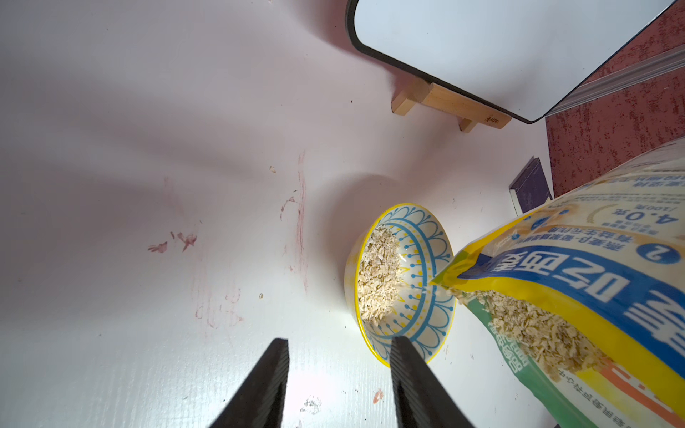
down or up in the image to bring the gripper closer to the wooden stand at (x=424, y=92)? Answer in JSON.
Answer: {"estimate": "up"}
If the goal is alignment with the wooden stand at (x=424, y=92), is the correct sideways move for the gripper right or left? Answer in JSON.
Answer: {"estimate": "right"}
which way should the gripper go, right or left, to give the breakfast bowl at (x=419, y=318) more room? Answer in JSON.
Answer: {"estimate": "left"}
Is it true that advancing the gripper 9 cm would make its fingertips overshoot the wooden stand at (x=424, y=92)? Answer in JSON.
Answer: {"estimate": false}
